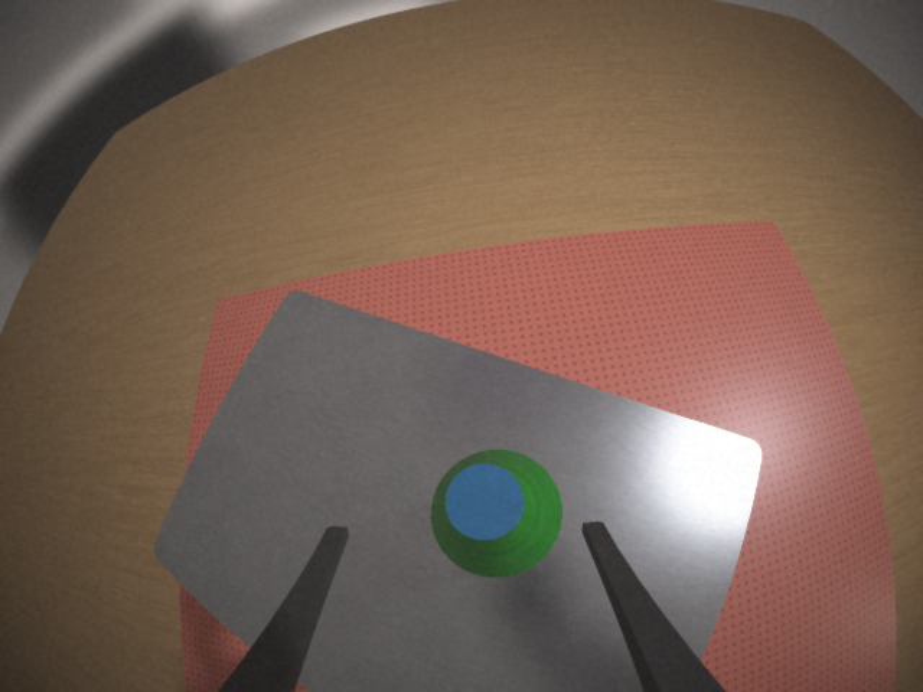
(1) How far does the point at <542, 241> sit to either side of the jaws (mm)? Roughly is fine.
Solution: right 93 millimeters
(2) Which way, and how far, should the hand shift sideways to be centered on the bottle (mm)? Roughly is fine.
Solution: right 11 millimeters
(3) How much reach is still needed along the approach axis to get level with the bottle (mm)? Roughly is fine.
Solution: around 16 millimeters
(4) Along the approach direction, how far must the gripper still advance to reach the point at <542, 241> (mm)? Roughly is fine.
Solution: around 359 millimeters
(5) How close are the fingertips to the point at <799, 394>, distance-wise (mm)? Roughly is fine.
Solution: around 400 millimeters
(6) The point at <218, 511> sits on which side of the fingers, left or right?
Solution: left
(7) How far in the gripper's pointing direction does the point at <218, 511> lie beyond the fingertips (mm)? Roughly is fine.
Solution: around 209 millimeters
